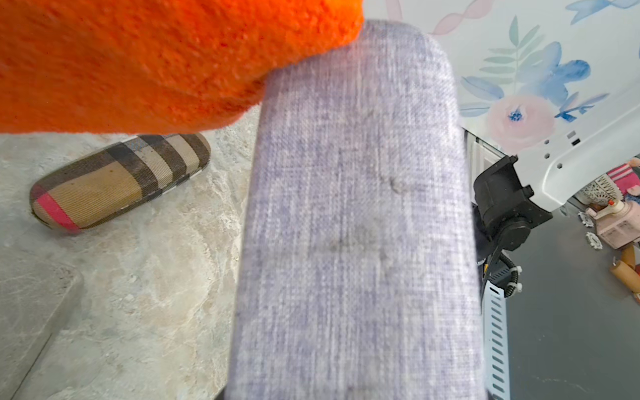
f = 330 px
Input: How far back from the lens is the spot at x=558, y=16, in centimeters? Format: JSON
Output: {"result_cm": 51.2}
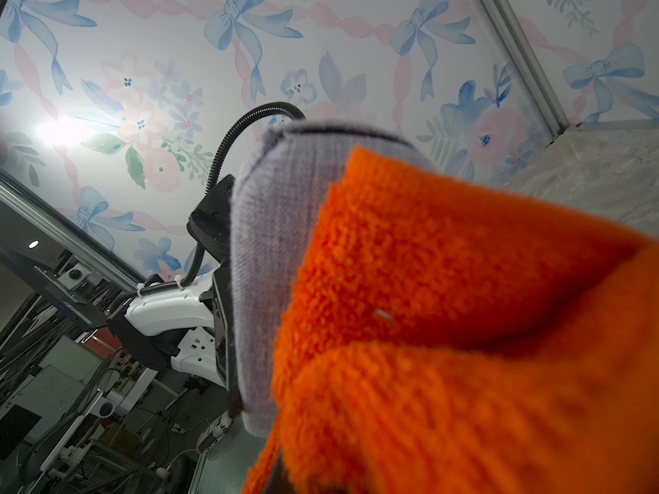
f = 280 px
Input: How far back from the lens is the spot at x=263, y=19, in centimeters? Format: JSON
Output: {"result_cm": 55.3}
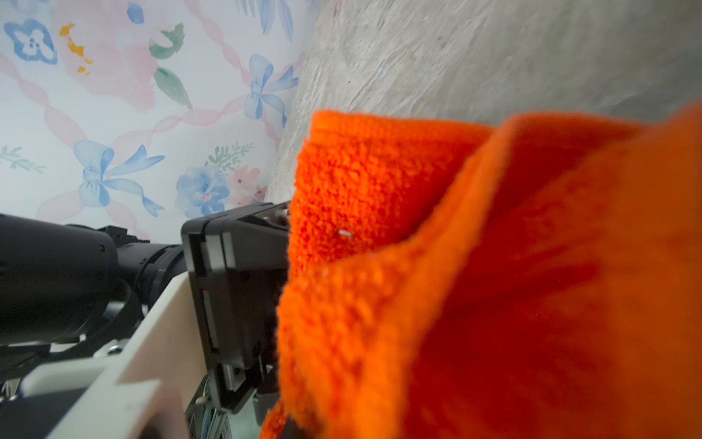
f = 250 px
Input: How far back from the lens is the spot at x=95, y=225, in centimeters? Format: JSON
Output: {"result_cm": 57.7}
